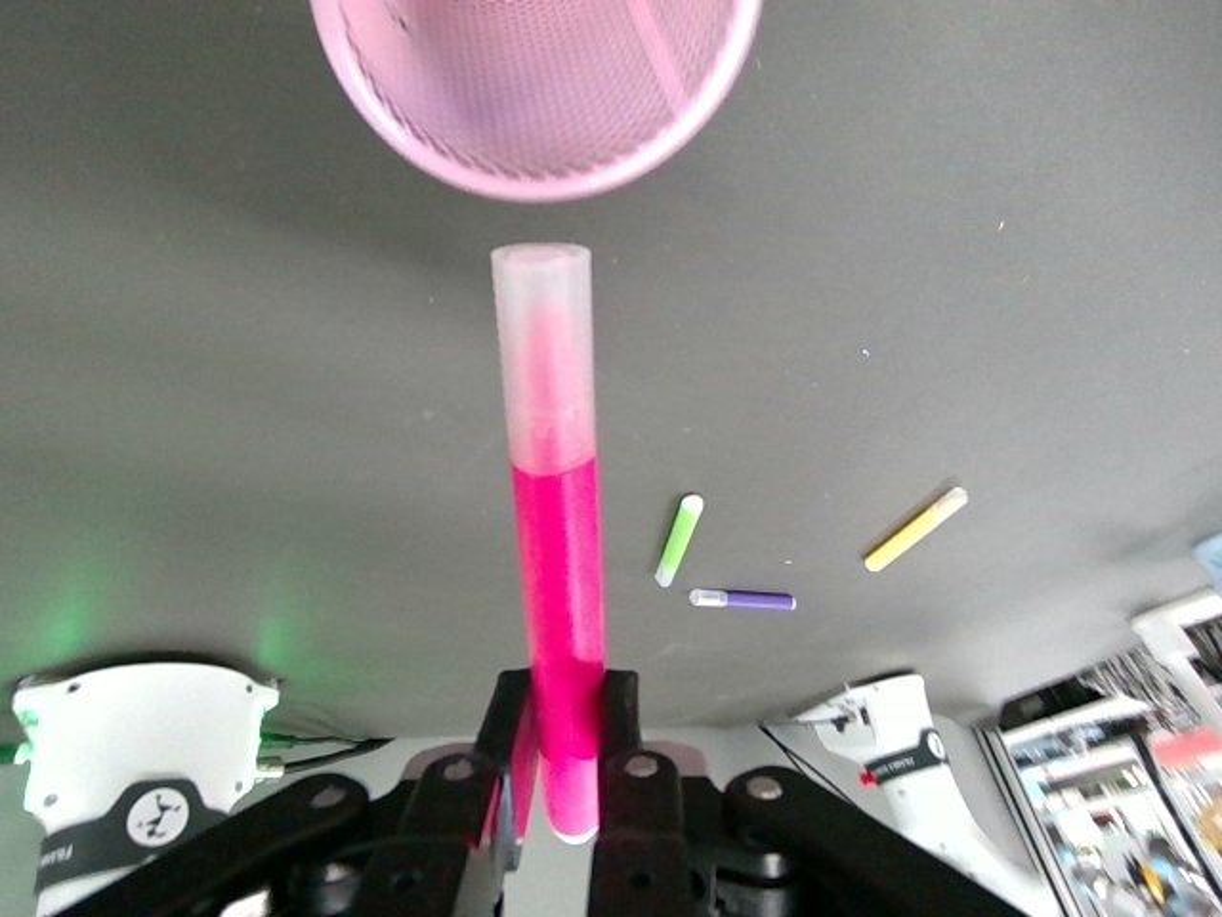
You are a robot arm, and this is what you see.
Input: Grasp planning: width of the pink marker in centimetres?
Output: about 1.4 centimetres
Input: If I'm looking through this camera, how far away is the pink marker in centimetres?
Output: about 10.7 centimetres
